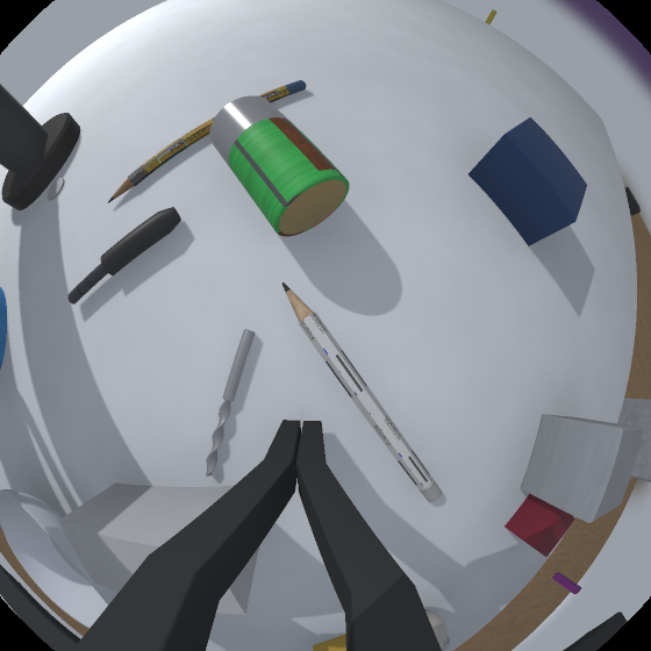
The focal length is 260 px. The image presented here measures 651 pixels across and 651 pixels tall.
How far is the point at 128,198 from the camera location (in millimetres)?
101

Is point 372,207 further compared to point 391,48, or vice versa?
point 391,48

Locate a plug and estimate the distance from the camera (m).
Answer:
[128,249], 0.089 m

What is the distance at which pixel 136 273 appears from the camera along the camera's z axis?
0.321ft

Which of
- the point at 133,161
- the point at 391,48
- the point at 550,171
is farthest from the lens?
the point at 391,48

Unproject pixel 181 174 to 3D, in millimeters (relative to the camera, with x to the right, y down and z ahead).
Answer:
(-73, -77, 105)

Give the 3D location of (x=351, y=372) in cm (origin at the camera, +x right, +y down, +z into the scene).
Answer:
(1.0, 1.7, 9.4)

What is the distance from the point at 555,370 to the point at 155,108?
0.307m

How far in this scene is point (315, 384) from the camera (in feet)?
0.328

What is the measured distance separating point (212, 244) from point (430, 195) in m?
0.107

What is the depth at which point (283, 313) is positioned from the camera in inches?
4.02

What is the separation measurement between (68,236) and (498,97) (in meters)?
0.357

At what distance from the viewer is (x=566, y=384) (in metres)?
0.112

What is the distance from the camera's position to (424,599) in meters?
0.089

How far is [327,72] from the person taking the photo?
4.85 inches

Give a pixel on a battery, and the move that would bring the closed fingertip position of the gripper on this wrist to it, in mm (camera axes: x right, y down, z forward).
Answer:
(278, 165), offset (-7, -95, -19)

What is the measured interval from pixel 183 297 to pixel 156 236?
3.0 cm

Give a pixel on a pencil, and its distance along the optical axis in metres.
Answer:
(363,396), 0.094 metres

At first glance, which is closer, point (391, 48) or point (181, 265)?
point (181, 265)

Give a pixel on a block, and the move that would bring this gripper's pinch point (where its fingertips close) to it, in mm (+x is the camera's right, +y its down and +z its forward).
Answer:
(143, 533), offset (-50, 25, -43)

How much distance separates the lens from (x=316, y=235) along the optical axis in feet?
0.351

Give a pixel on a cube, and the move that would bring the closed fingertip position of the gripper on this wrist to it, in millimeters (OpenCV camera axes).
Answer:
(537, 521), offset (126, 66, -12)
